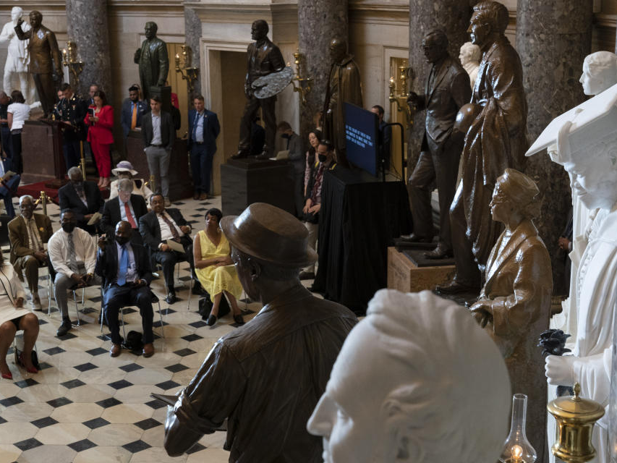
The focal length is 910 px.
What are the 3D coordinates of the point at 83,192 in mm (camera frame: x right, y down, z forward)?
(-2756, -474, 11173)

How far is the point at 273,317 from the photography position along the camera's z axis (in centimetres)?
305

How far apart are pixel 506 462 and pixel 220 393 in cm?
94

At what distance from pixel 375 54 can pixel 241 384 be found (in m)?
11.4

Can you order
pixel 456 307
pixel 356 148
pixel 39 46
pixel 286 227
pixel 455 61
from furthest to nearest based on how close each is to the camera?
1. pixel 39 46
2. pixel 356 148
3. pixel 455 61
4. pixel 286 227
5. pixel 456 307

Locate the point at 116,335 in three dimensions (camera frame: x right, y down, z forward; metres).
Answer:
(-1.87, 1.01, 8.86)

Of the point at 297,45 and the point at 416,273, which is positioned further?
the point at 297,45

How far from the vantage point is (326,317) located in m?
3.08

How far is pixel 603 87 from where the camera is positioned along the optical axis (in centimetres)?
371

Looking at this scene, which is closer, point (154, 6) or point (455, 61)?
point (455, 61)

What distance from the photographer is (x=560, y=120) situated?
10.8 feet

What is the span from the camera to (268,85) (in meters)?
12.9

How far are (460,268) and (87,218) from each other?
17.8 feet

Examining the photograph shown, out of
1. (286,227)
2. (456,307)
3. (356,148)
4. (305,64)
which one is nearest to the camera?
(456,307)

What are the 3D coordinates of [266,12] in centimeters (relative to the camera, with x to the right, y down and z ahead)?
(-65, -341, 1419)

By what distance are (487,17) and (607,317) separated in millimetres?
3458

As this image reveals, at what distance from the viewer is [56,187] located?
49.8 feet

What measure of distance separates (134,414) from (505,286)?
167 inches

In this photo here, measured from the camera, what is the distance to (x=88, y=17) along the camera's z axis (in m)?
17.0

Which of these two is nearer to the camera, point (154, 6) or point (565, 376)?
point (565, 376)

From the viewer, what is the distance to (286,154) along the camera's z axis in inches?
529

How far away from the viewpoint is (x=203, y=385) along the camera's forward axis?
292 cm

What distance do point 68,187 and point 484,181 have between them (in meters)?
6.38
